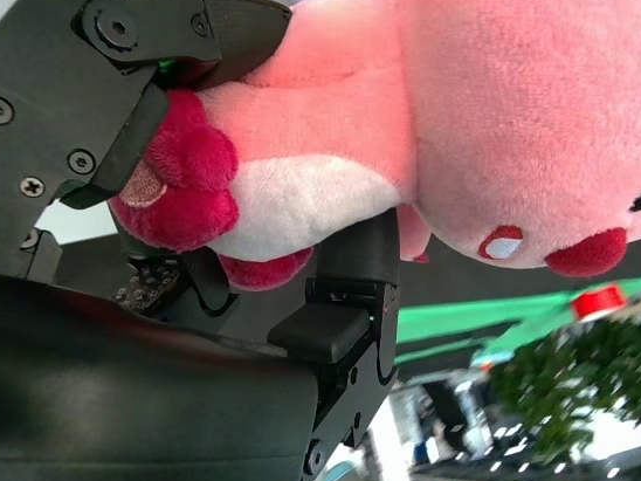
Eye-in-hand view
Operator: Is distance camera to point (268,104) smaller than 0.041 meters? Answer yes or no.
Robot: no
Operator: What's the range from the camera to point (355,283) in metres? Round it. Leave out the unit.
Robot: 0.13
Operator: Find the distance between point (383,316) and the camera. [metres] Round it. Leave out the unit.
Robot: 0.12
